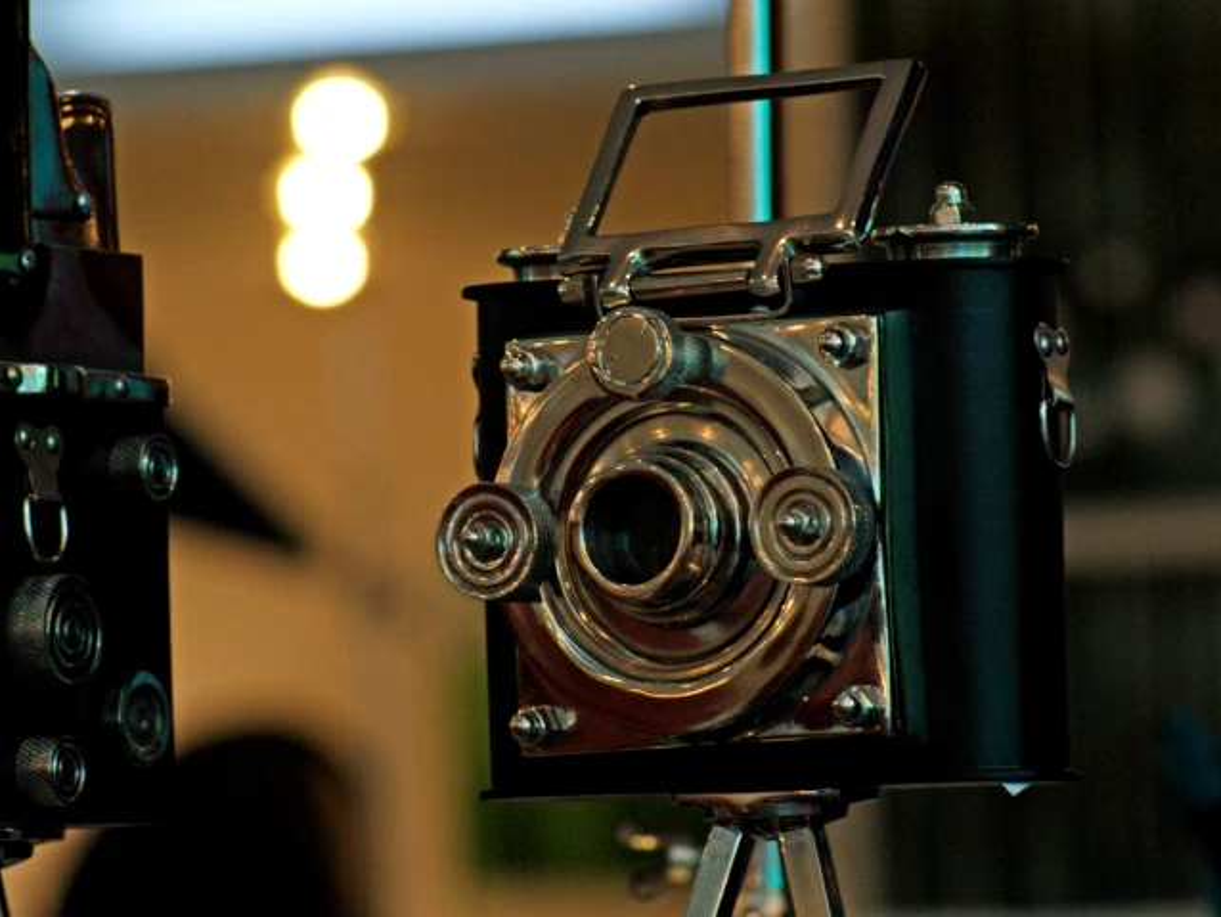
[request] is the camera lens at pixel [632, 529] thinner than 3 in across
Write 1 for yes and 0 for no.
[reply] 1
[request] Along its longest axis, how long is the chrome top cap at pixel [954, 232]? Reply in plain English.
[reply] Around 1.9 in long.
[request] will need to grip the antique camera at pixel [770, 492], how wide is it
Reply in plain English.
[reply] Approximately 6.7 in.
